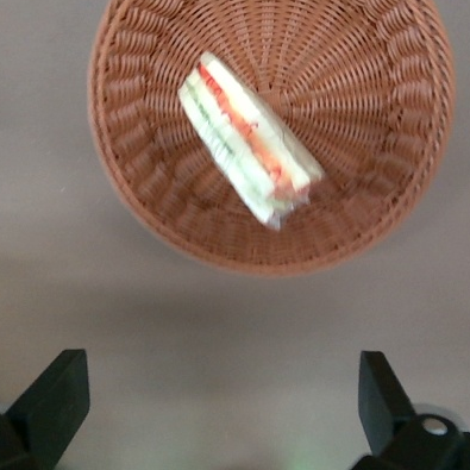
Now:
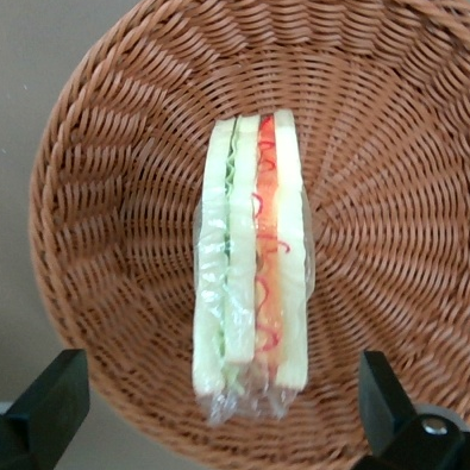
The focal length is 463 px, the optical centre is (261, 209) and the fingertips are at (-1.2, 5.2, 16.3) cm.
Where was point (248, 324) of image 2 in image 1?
[264, 175]
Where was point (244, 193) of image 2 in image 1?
[217, 115]
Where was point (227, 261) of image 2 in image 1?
[232, 154]
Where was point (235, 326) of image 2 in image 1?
[258, 181]
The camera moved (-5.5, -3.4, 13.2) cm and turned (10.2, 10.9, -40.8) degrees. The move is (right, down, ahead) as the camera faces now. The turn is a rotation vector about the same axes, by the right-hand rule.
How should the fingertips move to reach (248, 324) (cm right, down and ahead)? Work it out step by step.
Match in image 1: (264, 175)
Lens distortion: small
Corrected for the turn = (264, 175) rotated by (-10.2, -10.9, 40.8) degrees = (175, 231)
Parallax in y = 231 - 324 = -93 px
Pixels from centre = 231 - 209 = 22 px
Depth = (focal length * move down - pixels from centre * move ahead) / parallax = (463 * (-3.4) - 22 * 13.2) / (-93) = (-1574.2 - 290.4) / (-93) = -1864.6 / (-93) = 20.0 cm
Right of the camera = (x - centre x) * depth / focal length = (248 - 261) * 20.0 / 463 = -0.6 cm
Down from the camera = (y - centre y) * depth / focal length = (324 - 209) * 20.0 / 463 = 5.0 cm
Offset = (right, down, depth) - fingertips = (-0.6, 5.0, 20.0) - (-1.2, 5.2, 16.3) = (0.6, -0.2, 3.7) cm
Between the fingers? no
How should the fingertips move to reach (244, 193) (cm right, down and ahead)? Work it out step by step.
Match in image 1: (217, 115)
Lens distortion: small
Corrected for the turn = (217, 115) rotated by (-10.2, -10.9, 40.8) degrees = (180, 155)
Parallax in x = 180 - 244 = -64 px
Pixels from centre = 180 - 261 = -81 px
Depth = (focal length * move right - pixels from centre * move ahead) / parallax = (463 * (-5.5) - (-81) * 13.2) / (-64) = (-2546.5 - (-1069.2)) / (-64) = -1477.3 / (-64) = 23.1 cm
Right of the camera = (x - centre x) * depth / focal length = (244 - 261) * 23.1 / 463 = -0.8 cm
Down from the camera = (y - centre y) * depth / focal length = (193 - 209) * 23.1 / 463 = -0.8 cm
Offset = (right, down, depth) - fingertips = (-0.8, -0.8, 23.1) - (-1.2, 5.2, 16.3) = (0.4, -6.0, 6.8) cm
Between the fingers? no
